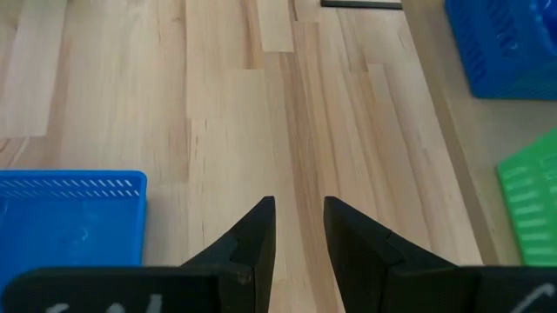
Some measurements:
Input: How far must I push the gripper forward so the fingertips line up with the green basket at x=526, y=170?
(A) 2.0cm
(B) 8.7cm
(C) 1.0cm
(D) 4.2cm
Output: (D)
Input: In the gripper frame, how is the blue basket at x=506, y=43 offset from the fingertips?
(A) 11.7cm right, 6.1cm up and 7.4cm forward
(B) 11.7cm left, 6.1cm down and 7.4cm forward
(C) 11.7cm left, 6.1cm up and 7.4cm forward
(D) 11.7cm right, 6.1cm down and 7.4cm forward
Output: (A)
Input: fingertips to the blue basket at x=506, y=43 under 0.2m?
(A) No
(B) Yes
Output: (B)
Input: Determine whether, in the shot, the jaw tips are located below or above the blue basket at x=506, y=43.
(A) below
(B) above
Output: (A)
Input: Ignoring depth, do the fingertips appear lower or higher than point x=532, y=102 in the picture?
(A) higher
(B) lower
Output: (B)
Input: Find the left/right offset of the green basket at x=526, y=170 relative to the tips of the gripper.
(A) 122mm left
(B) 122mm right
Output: (B)
